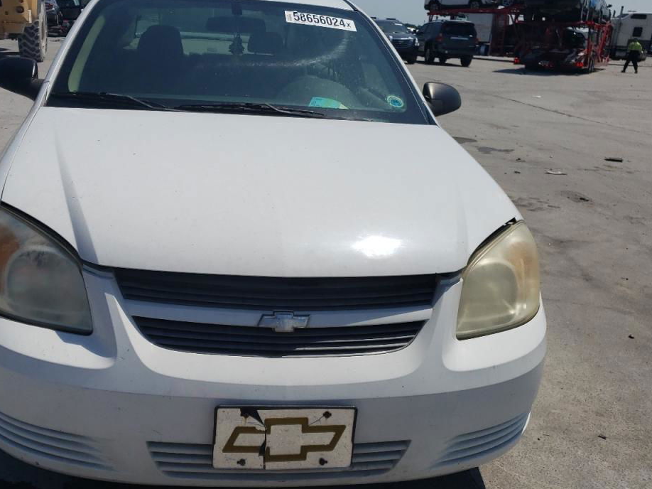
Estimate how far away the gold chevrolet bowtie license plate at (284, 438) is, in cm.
177.2
